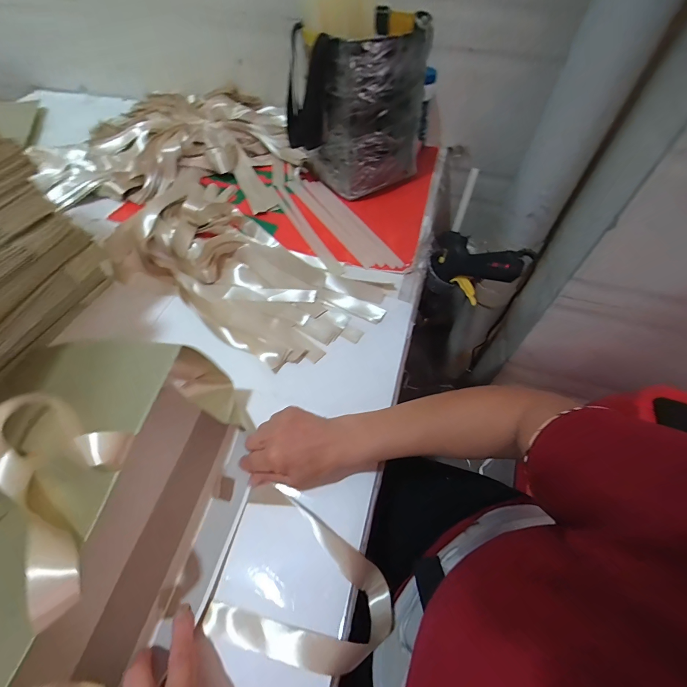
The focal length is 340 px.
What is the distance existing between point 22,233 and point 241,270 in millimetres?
268

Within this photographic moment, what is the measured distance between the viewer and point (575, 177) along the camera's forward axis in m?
0.628

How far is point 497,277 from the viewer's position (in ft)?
1.754

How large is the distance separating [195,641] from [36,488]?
191mm

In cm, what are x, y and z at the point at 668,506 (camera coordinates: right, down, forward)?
(19.3, 9.6, 20.0)

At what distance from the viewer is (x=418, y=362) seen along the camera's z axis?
1.207 meters

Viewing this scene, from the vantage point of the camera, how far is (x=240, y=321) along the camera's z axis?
1.624 feet

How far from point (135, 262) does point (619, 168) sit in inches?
30.50

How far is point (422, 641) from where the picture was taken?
23.2cm

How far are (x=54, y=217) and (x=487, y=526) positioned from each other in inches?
25.90

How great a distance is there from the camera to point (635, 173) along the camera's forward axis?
1.529 feet

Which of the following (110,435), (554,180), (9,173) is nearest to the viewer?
(110,435)

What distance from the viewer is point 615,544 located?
0.686 feet

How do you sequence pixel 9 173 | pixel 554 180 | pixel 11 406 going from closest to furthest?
pixel 11 406 → pixel 9 173 → pixel 554 180

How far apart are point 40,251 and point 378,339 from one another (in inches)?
18.01

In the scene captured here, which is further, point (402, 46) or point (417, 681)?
point (402, 46)

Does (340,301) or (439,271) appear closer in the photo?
(340,301)

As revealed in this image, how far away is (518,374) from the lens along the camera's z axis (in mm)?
900

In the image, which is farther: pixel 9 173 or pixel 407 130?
pixel 407 130

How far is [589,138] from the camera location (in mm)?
559

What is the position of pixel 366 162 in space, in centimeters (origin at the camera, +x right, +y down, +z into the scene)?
(4.2, -33.5, 62.5)

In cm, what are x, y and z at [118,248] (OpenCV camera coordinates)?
(-38.4, -16.3, 57.5)

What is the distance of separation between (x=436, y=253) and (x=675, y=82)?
339mm
